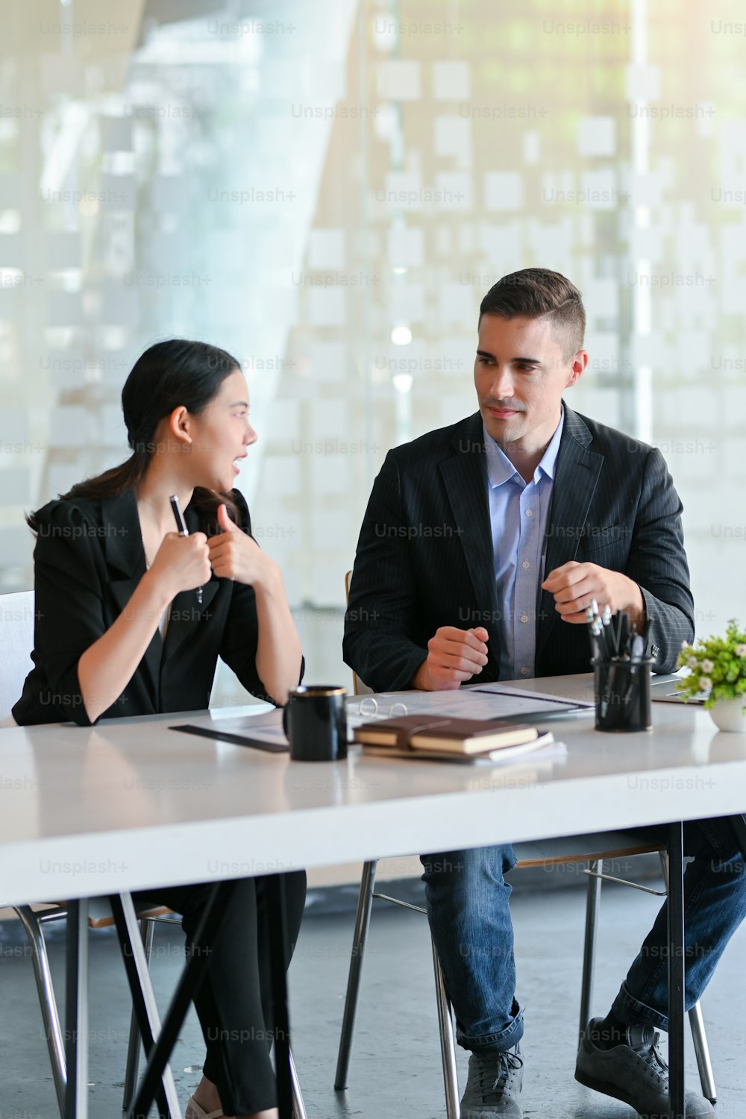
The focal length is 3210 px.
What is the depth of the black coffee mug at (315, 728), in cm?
381.7
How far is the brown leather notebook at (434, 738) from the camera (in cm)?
381.0
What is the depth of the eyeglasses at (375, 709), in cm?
409.7
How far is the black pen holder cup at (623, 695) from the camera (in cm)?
395.2
